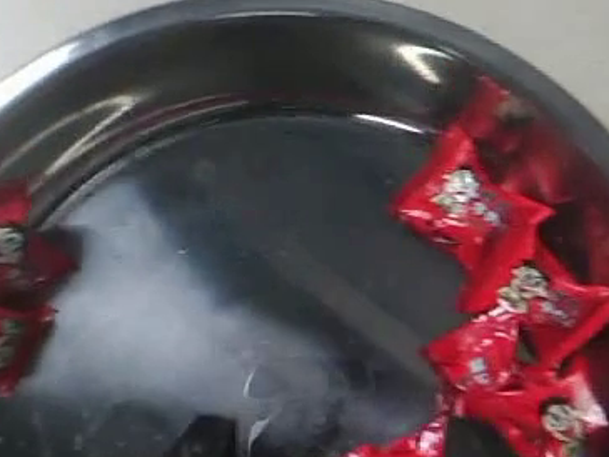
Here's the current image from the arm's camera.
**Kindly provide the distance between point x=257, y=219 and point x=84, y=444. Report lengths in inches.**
About 3 inches

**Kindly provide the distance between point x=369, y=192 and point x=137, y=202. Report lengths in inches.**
About 3 inches

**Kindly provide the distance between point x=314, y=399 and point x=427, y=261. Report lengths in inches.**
About 2 inches

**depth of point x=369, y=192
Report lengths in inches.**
About 10 inches

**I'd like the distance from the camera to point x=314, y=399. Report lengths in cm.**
About 25 centimetres

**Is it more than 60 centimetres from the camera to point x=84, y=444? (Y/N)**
N

